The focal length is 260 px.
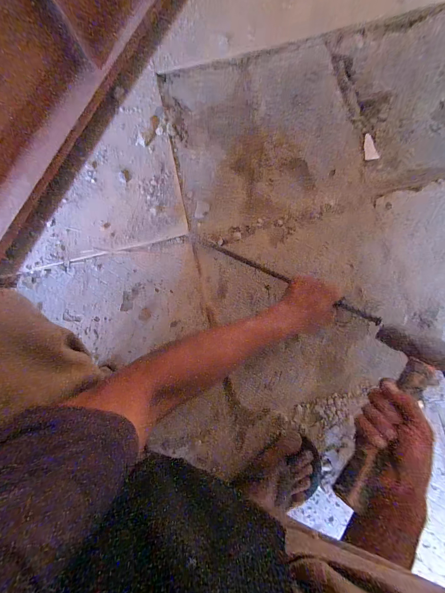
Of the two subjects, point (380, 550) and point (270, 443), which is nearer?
point (380, 550)

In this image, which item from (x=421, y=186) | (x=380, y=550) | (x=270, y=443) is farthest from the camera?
(x=421, y=186)

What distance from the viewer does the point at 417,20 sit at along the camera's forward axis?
59.0cm

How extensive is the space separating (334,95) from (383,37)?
18.1 cm

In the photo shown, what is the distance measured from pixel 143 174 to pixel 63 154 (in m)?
0.161

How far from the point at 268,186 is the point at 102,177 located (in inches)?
14.51

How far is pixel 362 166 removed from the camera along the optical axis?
0.563 m

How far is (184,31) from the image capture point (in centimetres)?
59.6

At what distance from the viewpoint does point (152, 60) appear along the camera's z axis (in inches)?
23.23

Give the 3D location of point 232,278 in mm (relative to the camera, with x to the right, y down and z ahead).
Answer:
(21, -39, 556)

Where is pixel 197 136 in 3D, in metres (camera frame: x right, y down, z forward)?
(-0.058, -0.365, 0.588)

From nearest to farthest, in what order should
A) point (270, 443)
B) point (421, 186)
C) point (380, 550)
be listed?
point (380, 550) < point (270, 443) < point (421, 186)

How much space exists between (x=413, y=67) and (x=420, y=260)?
43.7cm

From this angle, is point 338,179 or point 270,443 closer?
point 270,443

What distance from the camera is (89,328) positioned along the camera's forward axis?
552 millimetres

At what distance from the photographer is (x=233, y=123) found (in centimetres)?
58.9

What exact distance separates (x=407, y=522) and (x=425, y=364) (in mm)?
191

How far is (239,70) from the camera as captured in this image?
0.591 meters

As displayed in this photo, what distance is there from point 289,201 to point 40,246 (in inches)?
21.80

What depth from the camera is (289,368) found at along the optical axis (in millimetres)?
525

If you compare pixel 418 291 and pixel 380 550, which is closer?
pixel 380 550

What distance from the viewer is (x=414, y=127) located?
1.845 ft

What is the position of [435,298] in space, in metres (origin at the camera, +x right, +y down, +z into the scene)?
(0.431, 0.004, 0.524)
